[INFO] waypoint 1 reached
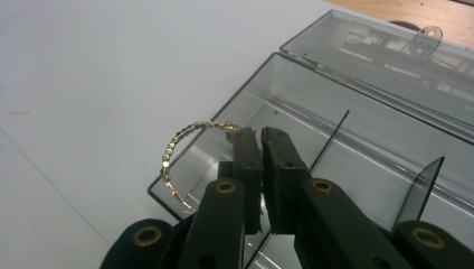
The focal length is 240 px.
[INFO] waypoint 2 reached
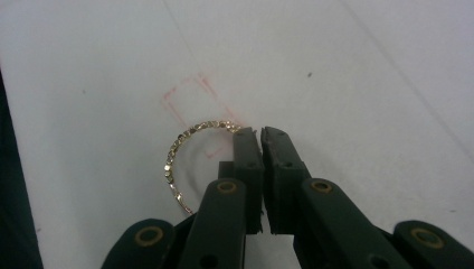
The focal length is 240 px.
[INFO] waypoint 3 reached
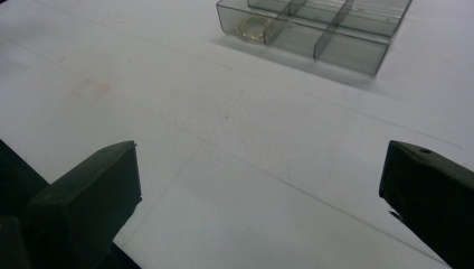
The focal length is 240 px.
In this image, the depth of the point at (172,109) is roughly 0.255 metres.
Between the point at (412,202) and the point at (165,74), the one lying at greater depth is the point at (165,74).
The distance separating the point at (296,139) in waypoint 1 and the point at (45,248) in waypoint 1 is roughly 0.185 metres.
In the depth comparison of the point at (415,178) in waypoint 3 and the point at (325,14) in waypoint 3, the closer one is the point at (415,178) in waypoint 3.
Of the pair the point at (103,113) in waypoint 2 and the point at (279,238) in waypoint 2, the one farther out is the point at (103,113) in waypoint 2.
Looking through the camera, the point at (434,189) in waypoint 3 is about 0.068 metres away.
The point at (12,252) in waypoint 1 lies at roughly 0.158 metres from the camera.
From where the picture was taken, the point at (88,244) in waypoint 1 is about 0.156 metres away.
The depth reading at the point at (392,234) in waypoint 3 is 0.164 metres.
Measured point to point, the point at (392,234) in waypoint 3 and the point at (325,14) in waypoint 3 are 0.261 metres apart.
